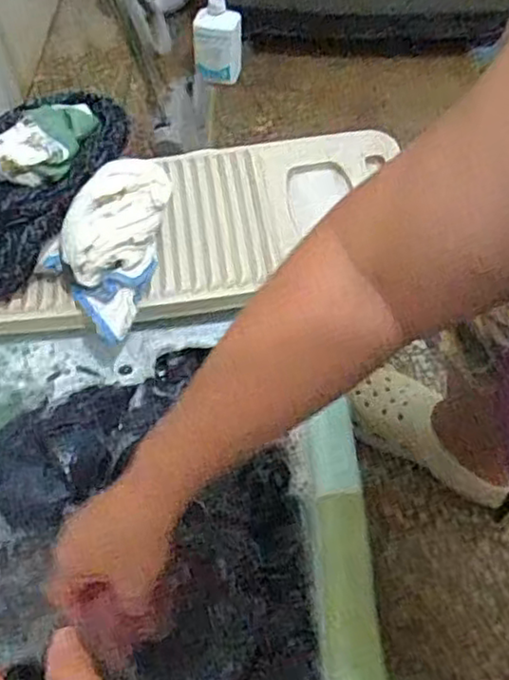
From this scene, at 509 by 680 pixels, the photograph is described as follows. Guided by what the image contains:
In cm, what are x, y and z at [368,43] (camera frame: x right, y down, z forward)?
(22.2, -57.5, 129.7)

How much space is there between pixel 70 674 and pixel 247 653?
27.0 centimetres

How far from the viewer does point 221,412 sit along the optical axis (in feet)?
1.42

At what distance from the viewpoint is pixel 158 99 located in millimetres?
976

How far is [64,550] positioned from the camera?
1.522 feet

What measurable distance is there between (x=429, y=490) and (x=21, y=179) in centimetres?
58.0

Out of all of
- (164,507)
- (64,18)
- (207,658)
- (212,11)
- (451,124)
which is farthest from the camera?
(64,18)

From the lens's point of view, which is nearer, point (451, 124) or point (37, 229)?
point (451, 124)

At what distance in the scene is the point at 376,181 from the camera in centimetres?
38.5

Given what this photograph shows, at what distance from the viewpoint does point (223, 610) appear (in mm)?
581

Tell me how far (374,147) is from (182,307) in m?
0.29

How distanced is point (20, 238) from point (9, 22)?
40.95 inches

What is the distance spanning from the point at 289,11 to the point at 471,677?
108.4cm

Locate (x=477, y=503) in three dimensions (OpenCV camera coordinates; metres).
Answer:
(0.259, 0.189, 0.825)

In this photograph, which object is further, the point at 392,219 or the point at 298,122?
the point at 298,122

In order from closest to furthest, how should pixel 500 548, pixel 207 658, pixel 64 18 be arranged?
pixel 207 658 → pixel 500 548 → pixel 64 18

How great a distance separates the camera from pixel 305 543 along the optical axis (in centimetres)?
59.9

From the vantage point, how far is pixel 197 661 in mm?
560

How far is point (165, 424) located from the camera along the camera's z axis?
17.73 inches

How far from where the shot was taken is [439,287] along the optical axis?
0.37 meters

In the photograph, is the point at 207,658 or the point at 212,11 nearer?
the point at 207,658

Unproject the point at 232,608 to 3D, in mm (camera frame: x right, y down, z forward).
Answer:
(-19, 223, 581)

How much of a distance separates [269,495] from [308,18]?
97.5 cm
